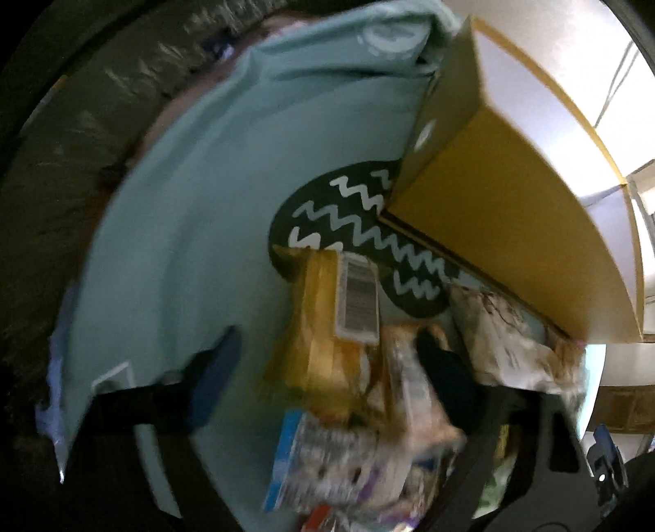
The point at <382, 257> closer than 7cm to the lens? No.
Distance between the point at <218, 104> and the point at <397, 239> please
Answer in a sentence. I get 18.4cm.
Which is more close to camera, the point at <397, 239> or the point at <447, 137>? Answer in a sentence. I'd say the point at <447, 137>.
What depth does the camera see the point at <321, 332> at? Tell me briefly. Around 11.2cm.
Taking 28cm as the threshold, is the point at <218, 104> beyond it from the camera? No.
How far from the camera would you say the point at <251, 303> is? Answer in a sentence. I'd estimate 15.5cm.
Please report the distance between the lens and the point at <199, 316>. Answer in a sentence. I'd estimate 14.6cm.
